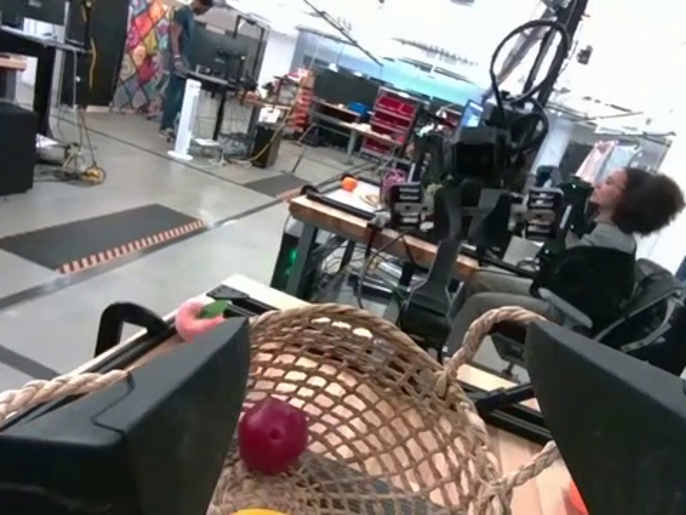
the dark red fruit at pixel (270,432) L-R distance from jaws = 0.10 m to the left
gripper-frame vertical shift to the dark red fruit at pixel (270,432) = 0.29 m down
fingertips to the dark red fruit at pixel (270,432) along approach axis = 0.31 m
